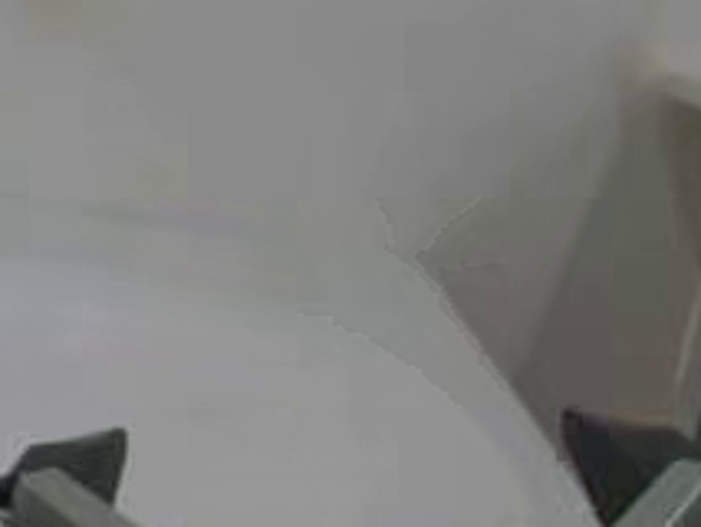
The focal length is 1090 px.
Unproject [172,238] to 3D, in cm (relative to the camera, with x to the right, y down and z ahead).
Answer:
(-11.1, -1.6, 67.3)

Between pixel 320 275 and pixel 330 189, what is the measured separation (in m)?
0.078

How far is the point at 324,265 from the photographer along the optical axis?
68.2cm

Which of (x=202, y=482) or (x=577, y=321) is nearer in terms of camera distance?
(x=202, y=482)

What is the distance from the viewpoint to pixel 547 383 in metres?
0.790

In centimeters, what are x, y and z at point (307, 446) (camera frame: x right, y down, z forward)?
(-1.8, 7.3, 44.1)

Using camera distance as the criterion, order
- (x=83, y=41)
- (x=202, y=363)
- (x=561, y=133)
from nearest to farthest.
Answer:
(x=202, y=363) → (x=83, y=41) → (x=561, y=133)

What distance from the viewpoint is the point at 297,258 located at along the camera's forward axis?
687mm

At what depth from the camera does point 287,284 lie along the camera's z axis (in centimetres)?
63.7

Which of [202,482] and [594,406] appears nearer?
[202,482]

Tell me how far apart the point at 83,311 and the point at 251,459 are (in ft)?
0.406

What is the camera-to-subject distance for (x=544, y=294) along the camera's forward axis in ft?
2.528

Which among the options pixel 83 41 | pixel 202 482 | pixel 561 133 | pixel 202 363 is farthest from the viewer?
pixel 561 133

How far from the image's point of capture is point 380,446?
445 millimetres

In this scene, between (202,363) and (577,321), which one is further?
(577,321)

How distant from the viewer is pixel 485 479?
42.8 cm

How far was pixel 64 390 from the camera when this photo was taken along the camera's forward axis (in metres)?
0.446

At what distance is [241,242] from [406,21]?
178 mm

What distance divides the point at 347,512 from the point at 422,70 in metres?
0.379

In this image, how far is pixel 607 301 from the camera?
78.0cm

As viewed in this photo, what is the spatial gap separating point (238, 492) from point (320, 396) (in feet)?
0.277

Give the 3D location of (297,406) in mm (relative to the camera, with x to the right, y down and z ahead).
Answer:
(-23, 60, 467)

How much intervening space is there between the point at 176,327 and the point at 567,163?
0.346m
